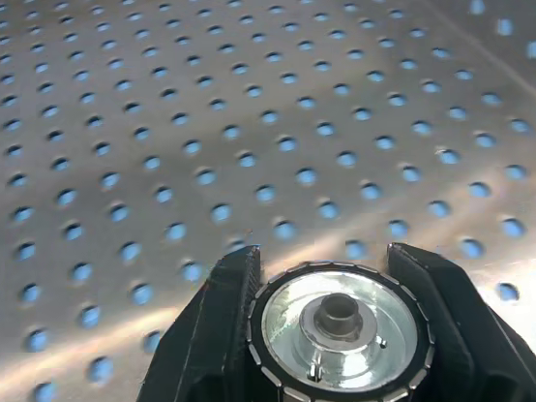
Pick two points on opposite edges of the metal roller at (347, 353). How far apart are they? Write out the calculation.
Real span ≈ 3.2 cm
Opposite edges: (251, 353), (431, 353)
Apparent span = 431 - 251 = 180 px
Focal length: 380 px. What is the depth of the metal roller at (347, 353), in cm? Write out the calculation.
Distance = focal length · real span / apparent span = 380 · 3.2 / 180 = 6.8 cm
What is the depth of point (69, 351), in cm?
11.8
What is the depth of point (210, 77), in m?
0.18
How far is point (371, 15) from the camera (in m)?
0.20
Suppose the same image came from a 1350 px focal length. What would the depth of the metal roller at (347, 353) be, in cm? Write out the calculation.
Distance = focal length · real span / apparent span = 1350 · 3.2 / 180 = 24.0 cm
